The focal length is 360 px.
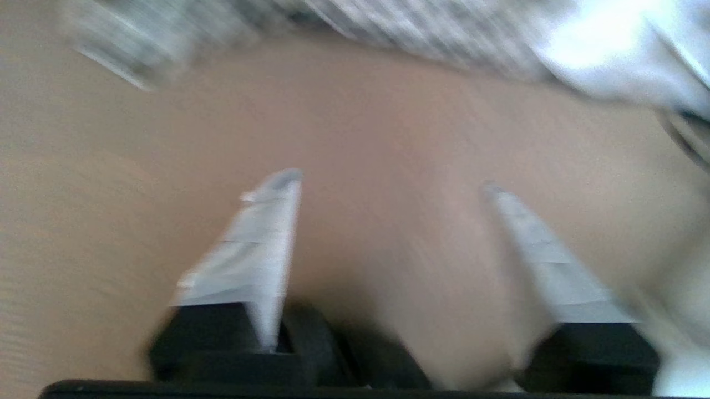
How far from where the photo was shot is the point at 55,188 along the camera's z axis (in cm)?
33.6

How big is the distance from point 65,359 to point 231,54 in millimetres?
378

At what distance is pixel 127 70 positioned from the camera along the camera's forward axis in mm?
323

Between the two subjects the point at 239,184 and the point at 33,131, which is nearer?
the point at 33,131

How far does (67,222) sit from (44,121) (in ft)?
0.33

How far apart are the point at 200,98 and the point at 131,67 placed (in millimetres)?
65

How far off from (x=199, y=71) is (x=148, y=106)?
0.06m

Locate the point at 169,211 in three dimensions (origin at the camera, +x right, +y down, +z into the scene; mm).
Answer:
(-208, 7, 404)

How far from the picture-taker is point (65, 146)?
325 mm

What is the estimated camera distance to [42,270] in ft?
1.20

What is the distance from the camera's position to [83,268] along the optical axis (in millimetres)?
382

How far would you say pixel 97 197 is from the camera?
359 millimetres

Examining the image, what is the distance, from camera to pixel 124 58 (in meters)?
0.32

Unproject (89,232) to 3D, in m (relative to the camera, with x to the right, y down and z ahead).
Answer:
(-0.273, 0.028, 0.370)

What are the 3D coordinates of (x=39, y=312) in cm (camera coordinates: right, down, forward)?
(-33.3, 11.4, 38.0)

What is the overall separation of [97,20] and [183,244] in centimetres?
23.6

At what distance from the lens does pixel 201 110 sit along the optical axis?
376mm

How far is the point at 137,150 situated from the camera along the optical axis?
360mm

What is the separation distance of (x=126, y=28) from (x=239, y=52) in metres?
0.10

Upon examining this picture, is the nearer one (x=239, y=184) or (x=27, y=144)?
(x=27, y=144)
